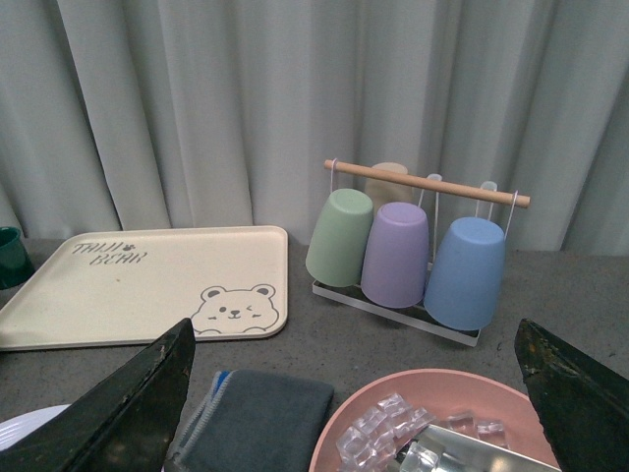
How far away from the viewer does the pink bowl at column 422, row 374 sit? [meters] 0.317 meters
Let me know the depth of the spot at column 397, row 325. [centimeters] 50.3 centimeters
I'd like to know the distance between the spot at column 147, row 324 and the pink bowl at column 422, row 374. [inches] 13.9 inches
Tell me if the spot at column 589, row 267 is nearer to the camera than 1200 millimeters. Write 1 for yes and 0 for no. 1
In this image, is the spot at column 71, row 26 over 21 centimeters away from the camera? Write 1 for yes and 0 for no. 1
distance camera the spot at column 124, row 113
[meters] 0.560 meters
